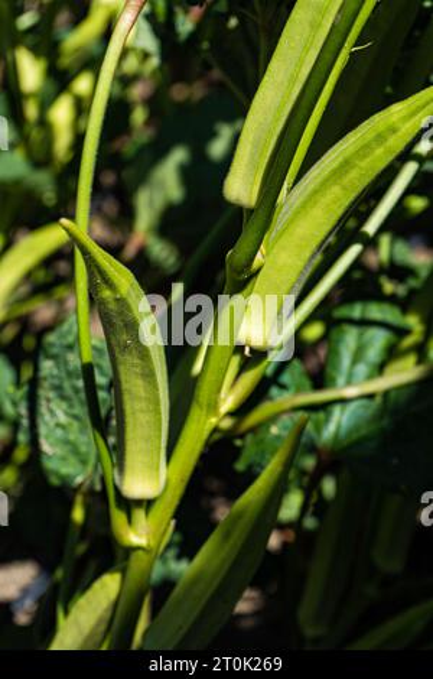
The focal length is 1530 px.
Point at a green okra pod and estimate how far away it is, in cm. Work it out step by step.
Position in the image: (130, 370)
Endpoints: (75, 226), (153, 497)
Apparent size = √((153 − 75)² + (497 − 226)²) = 282 px
Physical size ≈ 11.9 cm
Depth = focal length × physical size ÷ apparent size = 1530 × 11.9 ÷ 282 = 64.6 cm
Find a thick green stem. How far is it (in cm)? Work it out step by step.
Position in the image: (159, 528)
Endpoints: (116, 649), (202, 412)
Apparent size = √((202 − 116)² + (649 − 412)²) = 252 px
Physical size ≈ 11.2 cm
Depth = focal length × physical size ÷ apparent size = 1530 × 11.2 ÷ 252 = 68.0 cm
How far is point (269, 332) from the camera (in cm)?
65.4
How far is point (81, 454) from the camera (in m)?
0.818
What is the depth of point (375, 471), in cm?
77.0
